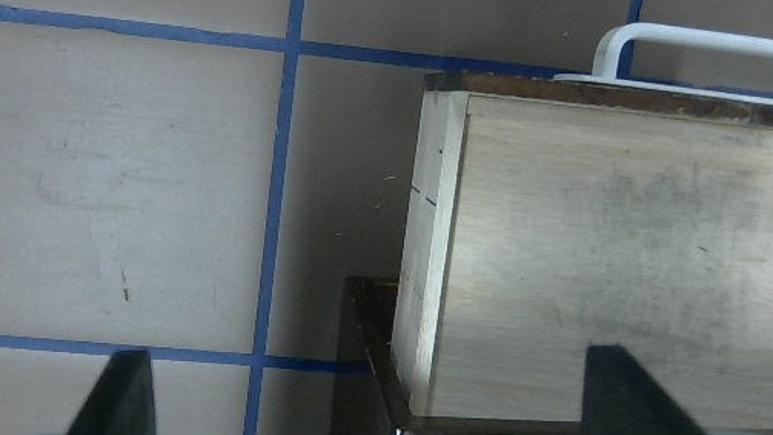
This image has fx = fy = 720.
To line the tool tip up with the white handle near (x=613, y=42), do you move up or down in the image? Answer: up
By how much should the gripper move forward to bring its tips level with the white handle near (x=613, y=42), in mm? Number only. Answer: 219
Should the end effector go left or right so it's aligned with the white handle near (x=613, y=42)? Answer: right
